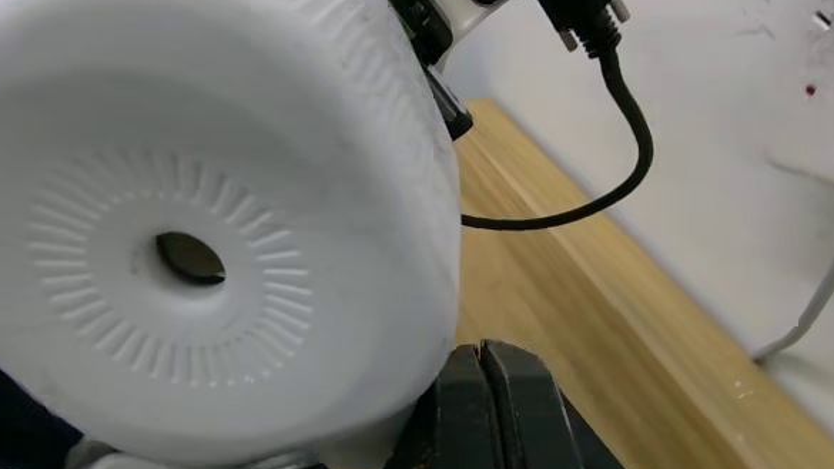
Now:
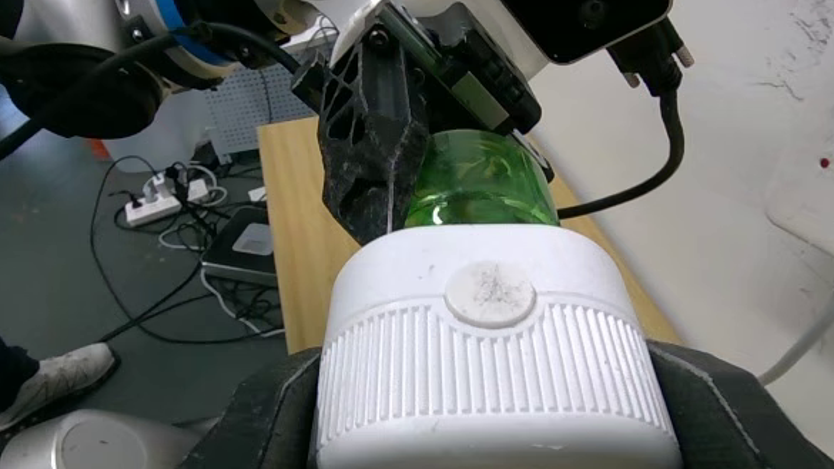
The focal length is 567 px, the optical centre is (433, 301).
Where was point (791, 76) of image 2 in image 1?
[768, 19]
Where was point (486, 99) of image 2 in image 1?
moved
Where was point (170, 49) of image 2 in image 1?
moved
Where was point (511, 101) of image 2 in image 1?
moved
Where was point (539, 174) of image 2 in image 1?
moved
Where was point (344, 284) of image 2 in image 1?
moved
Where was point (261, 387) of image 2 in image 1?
on the gripper
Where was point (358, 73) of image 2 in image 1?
moved
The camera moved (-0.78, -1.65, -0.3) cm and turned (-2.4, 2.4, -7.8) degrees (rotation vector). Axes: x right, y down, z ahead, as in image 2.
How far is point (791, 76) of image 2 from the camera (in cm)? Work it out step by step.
Same point in image 1: (768, 19)
Lens distortion: small
Corrected for the turn = (768, 19) rotated by (2.4, -2.4, 7.8) degrees = (779, 43)
Disparity in y = 43 - 76 = -33 px
Pixels from centre = 43 - 301 = -258 px
Depth = (focal length · move down - pixels from centre · move ahead) / disparity = (567 · (-1.65) - (-258) · (-0.3)) / (-33) = (-935.55 - 77.4) / (-33) = -1012.95 / (-33) = 30.7 cm
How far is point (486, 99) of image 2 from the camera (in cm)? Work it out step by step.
Same point in image 1: it moved, so can't triangulate
Depth ≈ 15.1 cm
